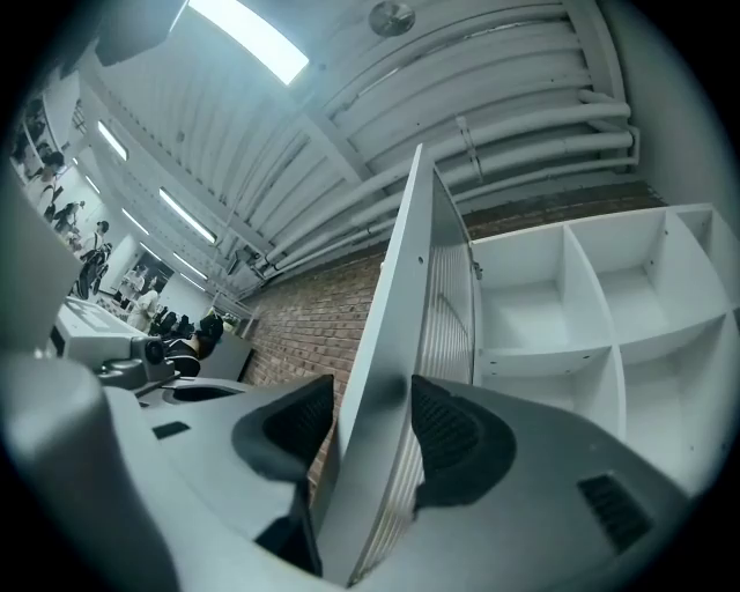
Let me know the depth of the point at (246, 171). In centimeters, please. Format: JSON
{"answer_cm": 133.9}

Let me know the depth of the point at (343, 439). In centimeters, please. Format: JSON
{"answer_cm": 7.2}

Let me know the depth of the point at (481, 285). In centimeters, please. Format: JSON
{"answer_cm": 55.0}

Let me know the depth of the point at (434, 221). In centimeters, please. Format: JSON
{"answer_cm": 18.5}

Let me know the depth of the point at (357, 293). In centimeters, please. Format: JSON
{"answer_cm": 113.4}

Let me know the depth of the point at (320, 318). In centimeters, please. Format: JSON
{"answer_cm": 122.6}

